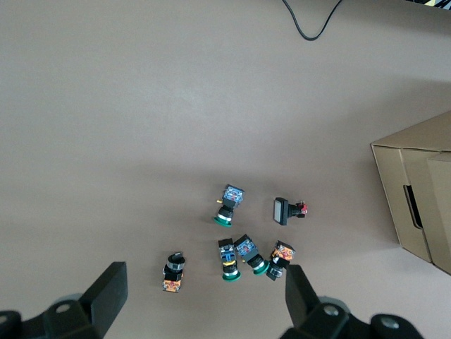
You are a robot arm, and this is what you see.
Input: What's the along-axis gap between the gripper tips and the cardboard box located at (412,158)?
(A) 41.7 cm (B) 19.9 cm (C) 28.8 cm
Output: (C) 28.8 cm
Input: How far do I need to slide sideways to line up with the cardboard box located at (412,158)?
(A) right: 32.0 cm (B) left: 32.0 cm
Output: (A) right: 32.0 cm
